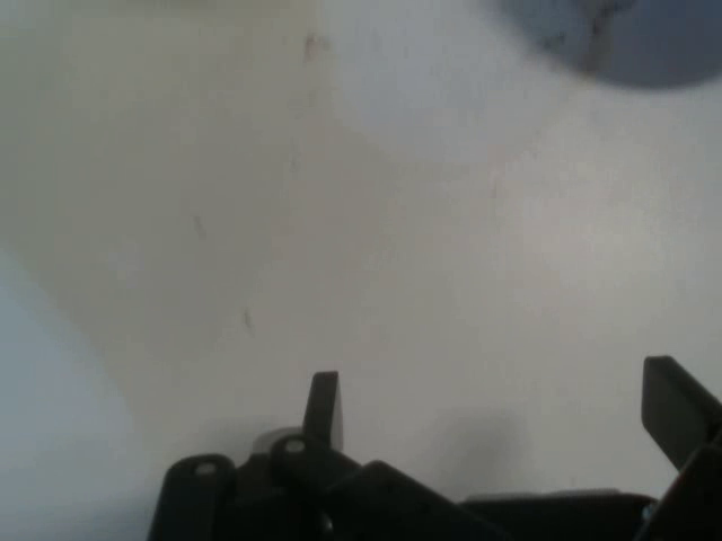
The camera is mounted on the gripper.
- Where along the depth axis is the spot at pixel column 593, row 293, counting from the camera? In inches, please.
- about 10.8 in
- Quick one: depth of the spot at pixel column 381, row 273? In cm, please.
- about 27.1 cm
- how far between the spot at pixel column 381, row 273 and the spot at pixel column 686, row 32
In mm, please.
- about 163 mm
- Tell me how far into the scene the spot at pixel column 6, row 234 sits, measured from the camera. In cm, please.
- about 26.4 cm
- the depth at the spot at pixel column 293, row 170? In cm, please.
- about 27.3 cm
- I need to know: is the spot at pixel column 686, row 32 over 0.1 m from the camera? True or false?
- true
